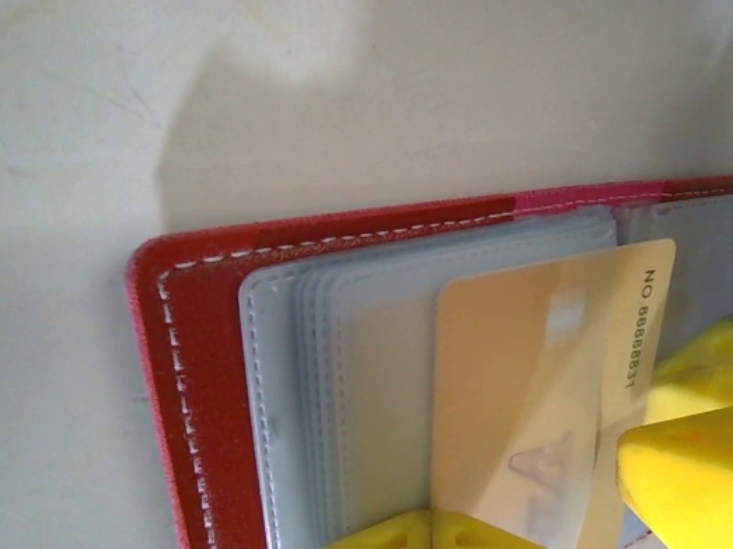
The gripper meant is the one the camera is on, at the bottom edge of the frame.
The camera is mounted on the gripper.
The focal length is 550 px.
### Need to know: does aligning with the card at 520,378 require a leftward move of the jaws? Return a boolean.
False

### need the TCP aimed at the card at 520,378, camera frame up or down?
up

